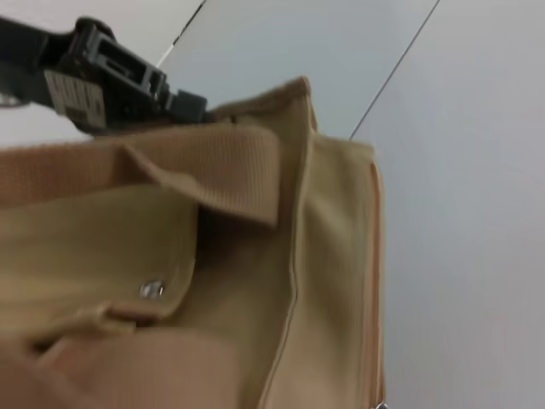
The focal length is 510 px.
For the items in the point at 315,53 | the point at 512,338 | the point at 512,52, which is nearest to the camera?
the point at 512,338

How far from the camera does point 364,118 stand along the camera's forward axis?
0.674m

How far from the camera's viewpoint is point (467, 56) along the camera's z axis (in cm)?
64.9

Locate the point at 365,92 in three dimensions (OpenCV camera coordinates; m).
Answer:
(0.117, -0.151, 0.690)

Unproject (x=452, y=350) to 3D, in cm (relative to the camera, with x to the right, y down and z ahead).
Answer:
(17.6, 14.6, 52.6)

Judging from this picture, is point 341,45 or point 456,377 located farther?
point 341,45

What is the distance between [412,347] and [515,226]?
16.8cm

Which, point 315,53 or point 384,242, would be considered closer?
point 384,242

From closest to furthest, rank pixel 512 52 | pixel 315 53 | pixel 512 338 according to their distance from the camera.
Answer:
pixel 512 338 → pixel 512 52 → pixel 315 53

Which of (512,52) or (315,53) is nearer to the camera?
(512,52)

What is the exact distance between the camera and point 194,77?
833 mm

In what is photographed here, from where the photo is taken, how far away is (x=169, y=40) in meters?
0.884

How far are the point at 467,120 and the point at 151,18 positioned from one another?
0.529 meters

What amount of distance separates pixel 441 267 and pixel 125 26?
1.983 ft

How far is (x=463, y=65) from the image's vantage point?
0.647 m

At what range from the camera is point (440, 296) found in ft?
1.807

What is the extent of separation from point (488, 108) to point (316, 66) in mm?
247

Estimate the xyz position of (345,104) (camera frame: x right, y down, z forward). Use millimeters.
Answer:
(90, -137, 695)

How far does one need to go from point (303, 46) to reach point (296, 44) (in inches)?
0.51

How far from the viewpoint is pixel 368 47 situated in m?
0.716

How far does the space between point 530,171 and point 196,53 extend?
1.786 ft

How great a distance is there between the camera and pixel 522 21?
63.8cm

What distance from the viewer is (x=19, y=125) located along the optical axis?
0.769 metres
